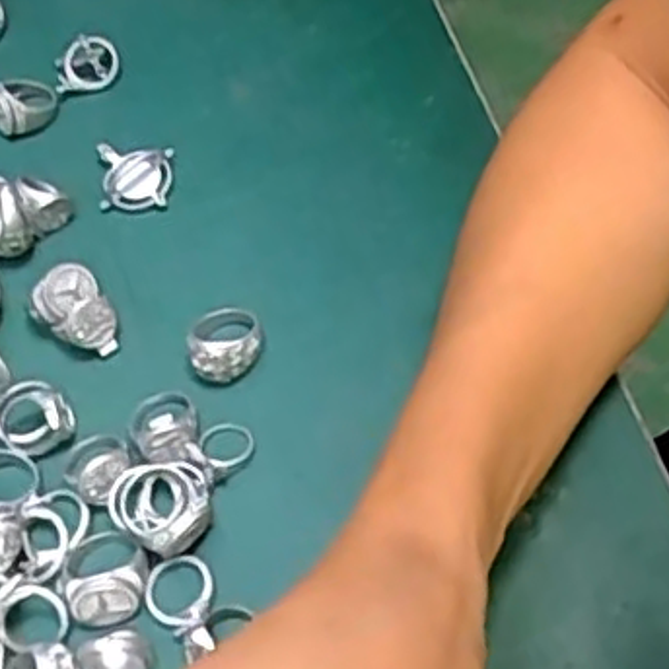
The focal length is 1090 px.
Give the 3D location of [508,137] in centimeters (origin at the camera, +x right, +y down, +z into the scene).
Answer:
(5.8, -6.6, 35.8)

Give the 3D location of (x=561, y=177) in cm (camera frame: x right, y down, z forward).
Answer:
(7.0, -4.9, 33.3)

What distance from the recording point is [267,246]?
1.342 ft

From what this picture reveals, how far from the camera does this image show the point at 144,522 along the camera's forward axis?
1.148 feet

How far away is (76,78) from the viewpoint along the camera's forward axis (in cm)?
45.2

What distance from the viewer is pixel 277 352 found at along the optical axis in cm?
38.3

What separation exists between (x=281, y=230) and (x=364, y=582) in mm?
201

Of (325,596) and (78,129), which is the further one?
(78,129)

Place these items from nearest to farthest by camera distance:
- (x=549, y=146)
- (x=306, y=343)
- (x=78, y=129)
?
(x=549, y=146) < (x=306, y=343) < (x=78, y=129)

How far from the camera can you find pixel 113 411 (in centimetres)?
37.3

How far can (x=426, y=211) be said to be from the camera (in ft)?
1.330

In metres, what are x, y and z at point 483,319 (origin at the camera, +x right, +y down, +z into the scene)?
(0.041, -0.004, 0.296)

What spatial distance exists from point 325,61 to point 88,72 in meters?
0.099

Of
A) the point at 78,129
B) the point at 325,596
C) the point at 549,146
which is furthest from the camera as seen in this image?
the point at 78,129

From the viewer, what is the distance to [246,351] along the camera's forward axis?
0.368 m

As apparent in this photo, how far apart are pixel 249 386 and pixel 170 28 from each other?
0.182 meters

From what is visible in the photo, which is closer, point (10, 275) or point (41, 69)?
point (10, 275)

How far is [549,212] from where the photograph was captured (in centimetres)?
32.2

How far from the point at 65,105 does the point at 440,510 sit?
27.1 centimetres

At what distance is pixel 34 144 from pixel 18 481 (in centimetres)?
14.2

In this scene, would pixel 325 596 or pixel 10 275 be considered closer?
pixel 325 596

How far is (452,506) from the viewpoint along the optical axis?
0.830 ft

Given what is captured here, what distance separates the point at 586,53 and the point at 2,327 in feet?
0.743
